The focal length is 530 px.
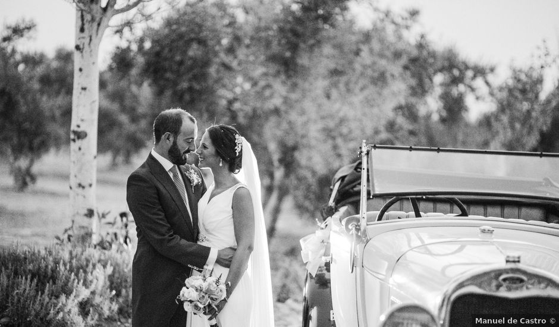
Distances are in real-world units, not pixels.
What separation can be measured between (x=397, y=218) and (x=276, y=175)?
10074 millimetres

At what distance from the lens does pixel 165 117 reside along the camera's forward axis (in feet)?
11.8

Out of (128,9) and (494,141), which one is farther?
(494,141)

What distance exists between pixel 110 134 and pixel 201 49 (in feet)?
24.8

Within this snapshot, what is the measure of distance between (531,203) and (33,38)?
967 cm

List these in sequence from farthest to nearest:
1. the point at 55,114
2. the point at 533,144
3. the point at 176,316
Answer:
the point at 533,144 > the point at 55,114 > the point at 176,316

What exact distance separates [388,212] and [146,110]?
31.1ft

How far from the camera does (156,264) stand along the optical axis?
3408 millimetres

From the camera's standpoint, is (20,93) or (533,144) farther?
(533,144)

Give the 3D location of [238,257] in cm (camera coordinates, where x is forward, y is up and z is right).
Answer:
(336, -60, -26)

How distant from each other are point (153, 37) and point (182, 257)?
793 centimetres

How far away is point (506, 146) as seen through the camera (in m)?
16.3

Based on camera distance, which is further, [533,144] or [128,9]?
[533,144]

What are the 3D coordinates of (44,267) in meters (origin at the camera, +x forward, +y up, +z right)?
(5.10, -1.00, -2.25)

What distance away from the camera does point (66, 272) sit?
496 cm

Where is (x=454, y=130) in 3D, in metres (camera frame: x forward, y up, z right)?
(17.27, 1.07, 5.66)

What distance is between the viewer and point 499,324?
2666 millimetres

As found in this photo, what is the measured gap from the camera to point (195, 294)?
3.12 metres

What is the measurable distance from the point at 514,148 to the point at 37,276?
14435 mm

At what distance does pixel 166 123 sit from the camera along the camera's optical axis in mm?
3586

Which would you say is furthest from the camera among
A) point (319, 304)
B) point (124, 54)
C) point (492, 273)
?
point (124, 54)

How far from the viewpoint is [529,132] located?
1575 cm

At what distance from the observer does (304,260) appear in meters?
4.95
